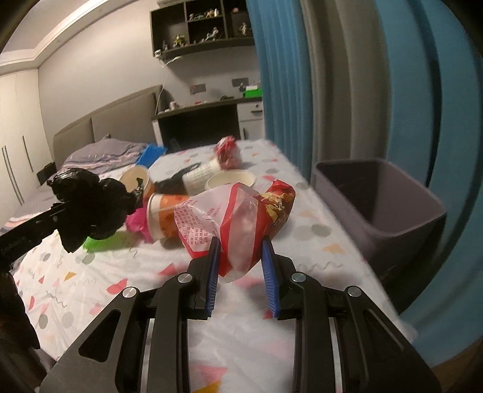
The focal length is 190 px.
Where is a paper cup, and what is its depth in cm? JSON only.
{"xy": [160, 213], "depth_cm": 24.1}
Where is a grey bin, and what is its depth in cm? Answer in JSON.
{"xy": [386, 210], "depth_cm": 35.8}
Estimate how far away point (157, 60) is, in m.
1.429
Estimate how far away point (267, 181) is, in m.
0.399
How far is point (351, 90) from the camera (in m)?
0.354
